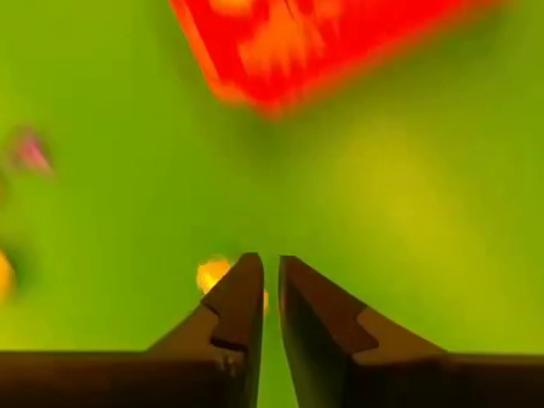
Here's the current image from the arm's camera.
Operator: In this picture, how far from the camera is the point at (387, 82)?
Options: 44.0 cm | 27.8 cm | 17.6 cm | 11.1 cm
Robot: 17.6 cm
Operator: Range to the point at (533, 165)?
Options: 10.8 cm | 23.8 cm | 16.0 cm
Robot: 16.0 cm
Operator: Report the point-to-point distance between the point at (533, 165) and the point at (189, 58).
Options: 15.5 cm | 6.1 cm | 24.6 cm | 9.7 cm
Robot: 15.5 cm
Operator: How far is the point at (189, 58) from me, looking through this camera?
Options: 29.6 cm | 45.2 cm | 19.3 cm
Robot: 19.3 cm
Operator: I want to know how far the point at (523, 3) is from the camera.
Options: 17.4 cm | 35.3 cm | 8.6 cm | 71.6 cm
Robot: 17.4 cm
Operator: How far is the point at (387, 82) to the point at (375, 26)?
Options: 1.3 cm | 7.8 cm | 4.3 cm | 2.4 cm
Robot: 4.3 cm
